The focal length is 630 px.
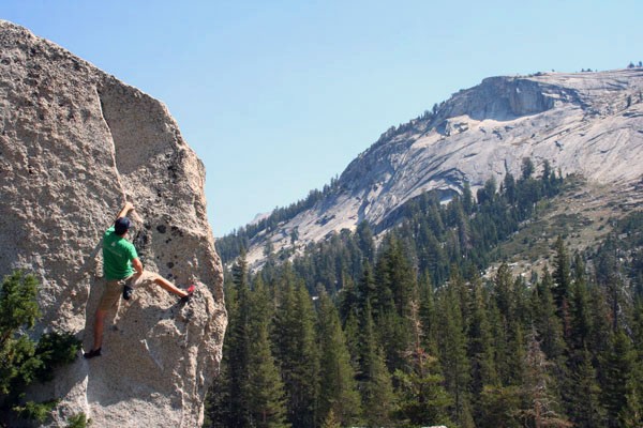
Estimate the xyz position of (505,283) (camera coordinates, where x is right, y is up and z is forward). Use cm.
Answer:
(2231, -839, 7669)

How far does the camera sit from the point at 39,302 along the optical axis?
979 cm

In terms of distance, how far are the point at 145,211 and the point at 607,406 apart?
48922 mm

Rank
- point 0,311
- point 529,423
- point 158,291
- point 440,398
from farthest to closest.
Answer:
1. point 529,423
2. point 440,398
3. point 158,291
4. point 0,311

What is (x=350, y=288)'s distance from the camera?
74.9 meters

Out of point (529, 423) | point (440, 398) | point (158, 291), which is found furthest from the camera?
point (529, 423)

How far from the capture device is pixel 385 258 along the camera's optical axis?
7281cm

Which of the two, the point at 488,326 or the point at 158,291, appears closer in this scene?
the point at 158,291

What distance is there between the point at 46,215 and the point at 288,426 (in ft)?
144

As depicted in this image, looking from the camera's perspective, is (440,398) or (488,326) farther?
(488,326)

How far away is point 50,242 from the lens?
10.0 m

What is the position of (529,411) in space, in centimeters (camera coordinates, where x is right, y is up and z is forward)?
(1135, -1077, 3441)

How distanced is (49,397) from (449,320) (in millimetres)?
52492

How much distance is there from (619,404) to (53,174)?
49.2m

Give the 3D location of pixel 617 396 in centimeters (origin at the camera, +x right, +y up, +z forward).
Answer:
(2288, -1411, 4878)

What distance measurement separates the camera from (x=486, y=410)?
44125 millimetres

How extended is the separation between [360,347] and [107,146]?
5205 centimetres

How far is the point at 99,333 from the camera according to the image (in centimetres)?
1014

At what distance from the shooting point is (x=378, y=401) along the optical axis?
153 feet

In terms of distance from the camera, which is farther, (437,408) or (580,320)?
(580,320)

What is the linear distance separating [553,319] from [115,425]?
204 ft

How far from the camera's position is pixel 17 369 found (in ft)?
30.0

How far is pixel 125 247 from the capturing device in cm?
1002
